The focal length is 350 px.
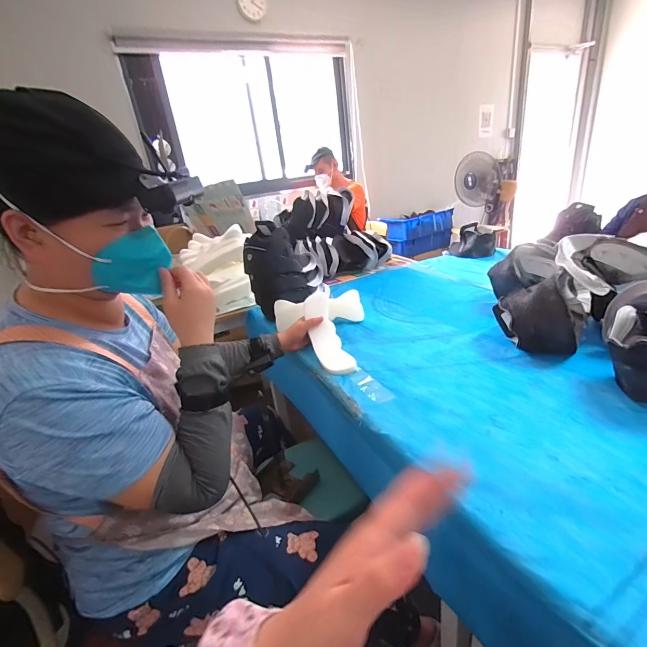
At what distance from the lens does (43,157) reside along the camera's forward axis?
42.3 centimetres

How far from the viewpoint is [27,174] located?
42.8cm

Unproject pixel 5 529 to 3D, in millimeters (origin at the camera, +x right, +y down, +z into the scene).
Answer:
(-526, 342, 581)

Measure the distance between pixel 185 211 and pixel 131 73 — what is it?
0.867m

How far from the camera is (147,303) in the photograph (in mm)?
769

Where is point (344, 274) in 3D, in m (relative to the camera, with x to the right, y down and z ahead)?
(0.090, -0.216, 1.546)

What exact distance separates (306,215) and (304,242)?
0.151 meters

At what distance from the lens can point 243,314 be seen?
133.2 centimetres

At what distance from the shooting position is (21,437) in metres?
0.441

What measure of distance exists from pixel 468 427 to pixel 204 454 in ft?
1.424

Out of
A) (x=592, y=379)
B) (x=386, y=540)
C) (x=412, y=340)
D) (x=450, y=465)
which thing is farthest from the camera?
(x=412, y=340)

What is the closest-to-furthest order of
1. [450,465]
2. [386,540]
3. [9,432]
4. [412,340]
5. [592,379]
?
[386,540] → [9,432] → [450,465] → [592,379] → [412,340]

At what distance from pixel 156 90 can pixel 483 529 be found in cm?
275.8

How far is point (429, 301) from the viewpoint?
114.2 cm

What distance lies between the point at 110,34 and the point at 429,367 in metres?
2.597

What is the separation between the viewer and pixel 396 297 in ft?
3.946

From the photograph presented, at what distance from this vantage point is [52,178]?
0.440 m

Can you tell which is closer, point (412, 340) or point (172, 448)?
point (172, 448)

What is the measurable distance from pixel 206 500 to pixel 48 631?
43.3 centimetres

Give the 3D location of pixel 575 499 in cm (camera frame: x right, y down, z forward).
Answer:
(33.2, 23.2, 46.1)

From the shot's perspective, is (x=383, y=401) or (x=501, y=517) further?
(x=383, y=401)

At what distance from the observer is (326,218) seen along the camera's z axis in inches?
61.08
